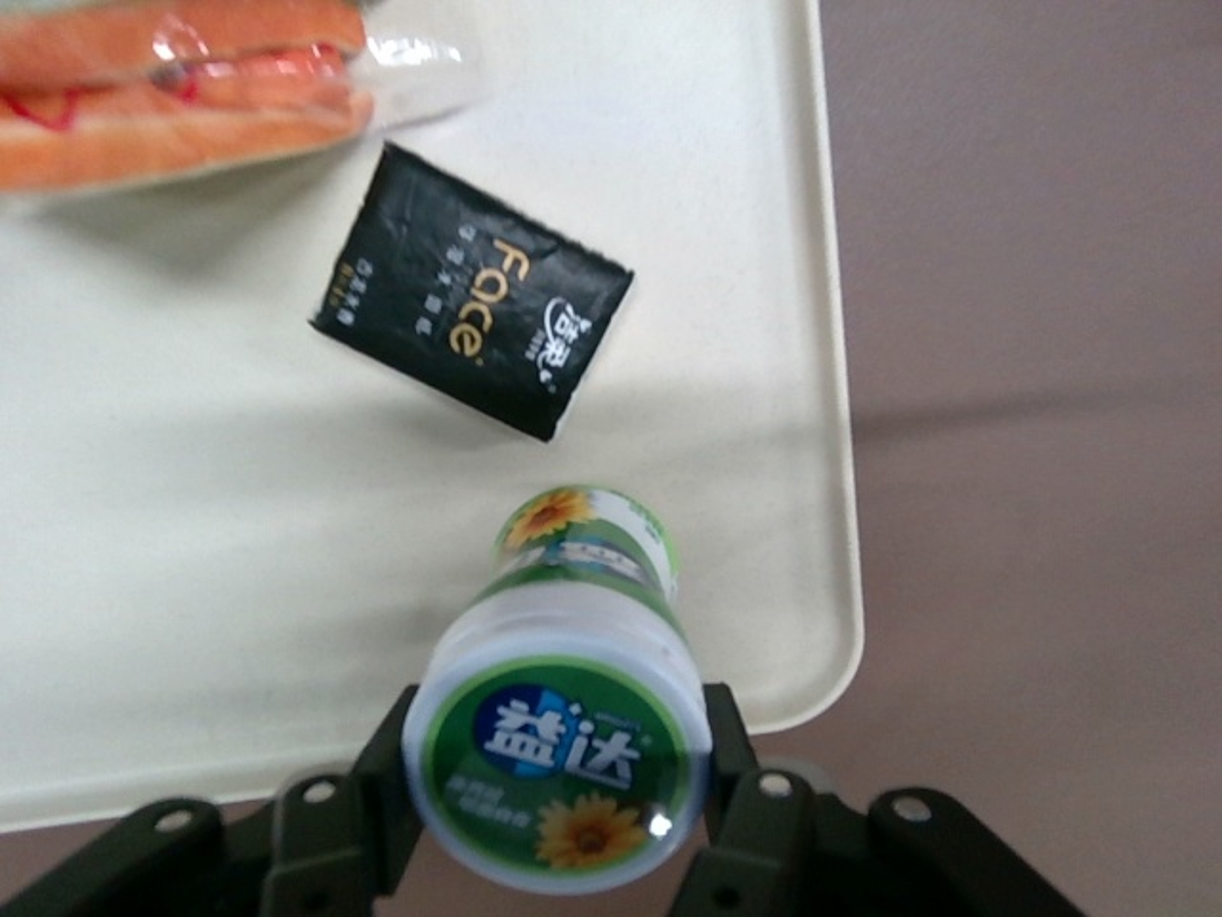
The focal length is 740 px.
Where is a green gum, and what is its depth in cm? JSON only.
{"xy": [560, 755], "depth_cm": 12.3}
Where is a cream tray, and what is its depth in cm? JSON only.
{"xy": [172, 631], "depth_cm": 25.1}
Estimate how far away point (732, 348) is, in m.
0.227
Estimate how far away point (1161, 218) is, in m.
0.218
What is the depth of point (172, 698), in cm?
25.7
